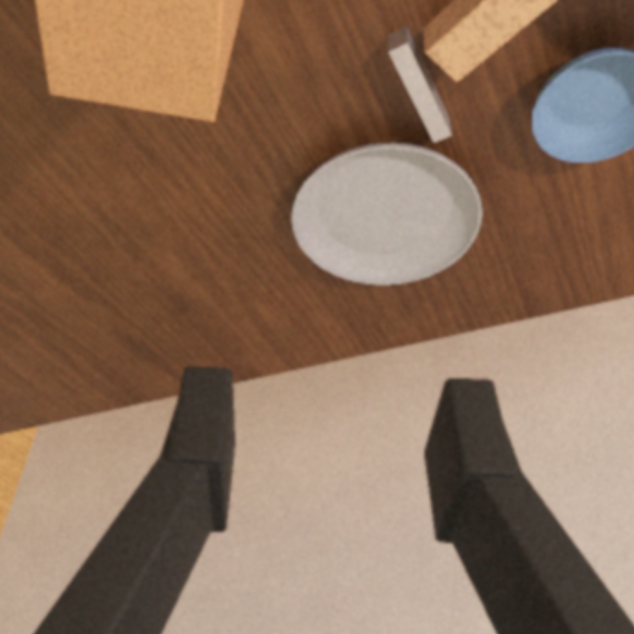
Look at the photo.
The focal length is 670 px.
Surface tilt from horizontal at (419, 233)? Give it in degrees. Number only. 0
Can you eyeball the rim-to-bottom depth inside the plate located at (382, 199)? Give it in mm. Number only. 17
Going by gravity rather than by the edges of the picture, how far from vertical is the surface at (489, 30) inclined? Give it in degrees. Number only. 90
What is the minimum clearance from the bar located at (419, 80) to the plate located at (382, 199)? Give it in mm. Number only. 9
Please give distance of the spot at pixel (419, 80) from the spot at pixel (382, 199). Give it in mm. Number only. 118
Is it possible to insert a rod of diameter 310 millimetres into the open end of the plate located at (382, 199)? no
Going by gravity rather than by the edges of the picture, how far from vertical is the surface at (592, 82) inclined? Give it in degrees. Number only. 90
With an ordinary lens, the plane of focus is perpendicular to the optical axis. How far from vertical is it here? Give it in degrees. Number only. 38
